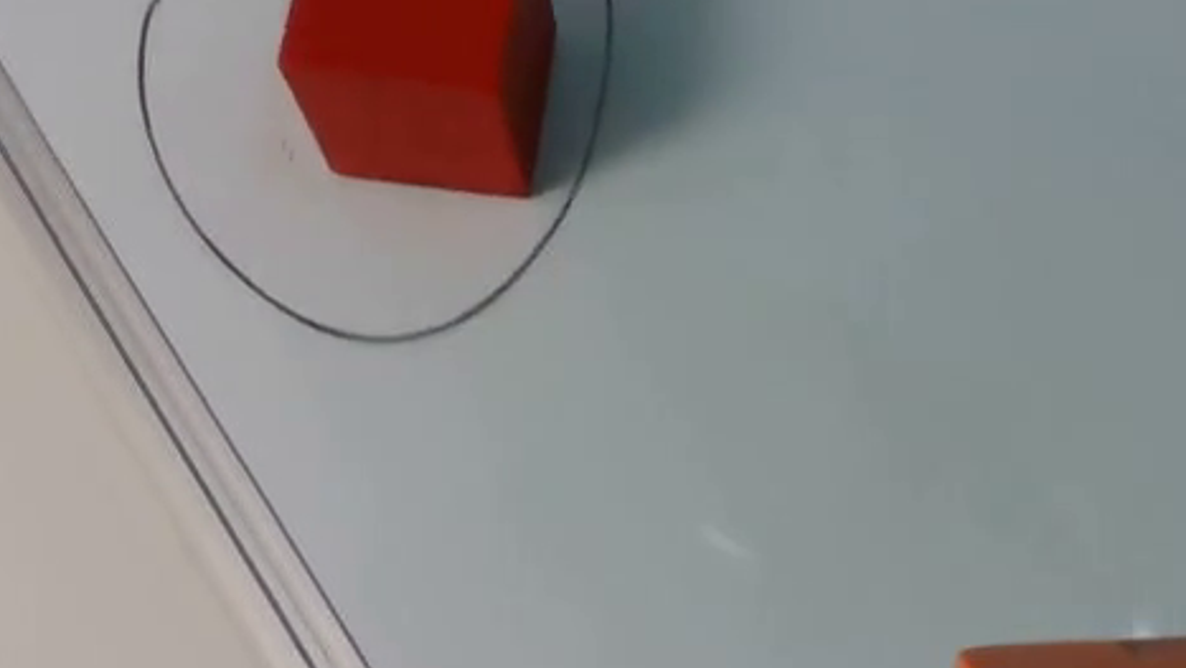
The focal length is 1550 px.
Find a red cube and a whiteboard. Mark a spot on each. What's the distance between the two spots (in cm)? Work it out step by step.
Red cube: at (415, 62), depth ≈ 34.7 cm
Whiteboard: at (1001, 283), depth ≈ 39.1 cm
Gap in the image plane ≈ 14.4 cm
Depth gap = 39.1 − 34.7 = 4.4 cm
Total distance = √(gap in the image plane² + depth gap²) = √(14.4² + 4.4²) = 15.1 cm
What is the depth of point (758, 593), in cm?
36.2
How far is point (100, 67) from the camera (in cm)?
40.6
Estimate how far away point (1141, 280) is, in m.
0.393
